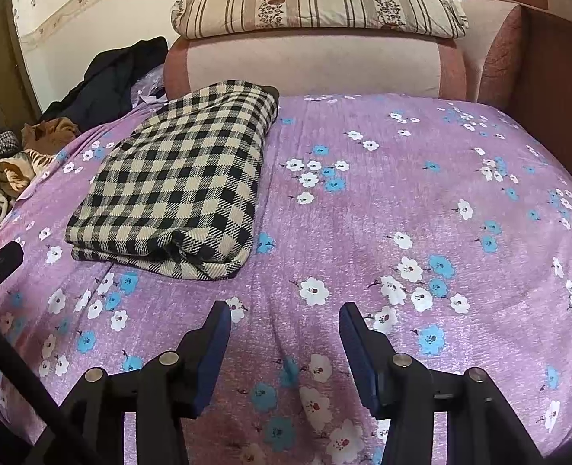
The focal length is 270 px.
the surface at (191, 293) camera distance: 201 mm
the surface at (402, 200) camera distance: 263 mm
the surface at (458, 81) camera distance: 497 mm
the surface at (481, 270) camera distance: 188 mm
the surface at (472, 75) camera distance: 482 mm
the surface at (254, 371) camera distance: 153 mm
